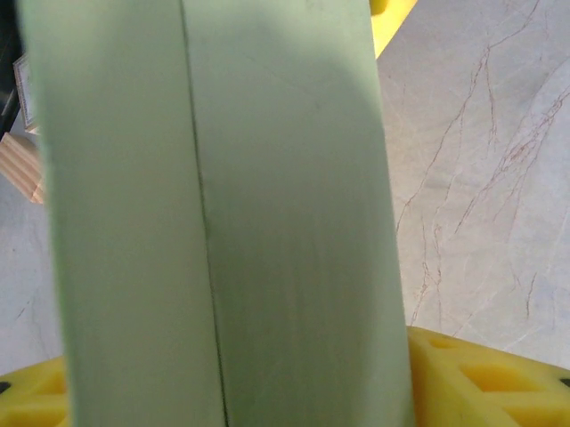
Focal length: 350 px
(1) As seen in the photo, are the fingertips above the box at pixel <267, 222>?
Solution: no
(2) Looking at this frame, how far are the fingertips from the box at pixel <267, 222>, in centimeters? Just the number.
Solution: 4.6
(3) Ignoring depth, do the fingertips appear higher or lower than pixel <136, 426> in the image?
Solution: higher
